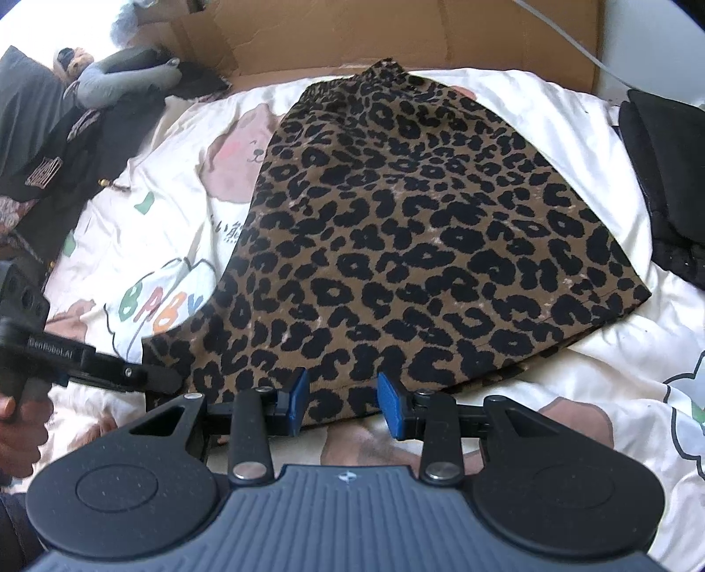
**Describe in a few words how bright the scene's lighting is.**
Bright and well lit

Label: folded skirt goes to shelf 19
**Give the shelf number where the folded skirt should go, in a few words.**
Shelf 19

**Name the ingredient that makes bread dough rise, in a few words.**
Yeast

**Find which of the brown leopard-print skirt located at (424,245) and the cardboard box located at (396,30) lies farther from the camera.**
the cardboard box

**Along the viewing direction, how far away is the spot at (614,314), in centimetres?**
approx. 16.5cm

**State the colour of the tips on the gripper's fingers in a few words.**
Blue

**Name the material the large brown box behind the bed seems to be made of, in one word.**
Cardboard

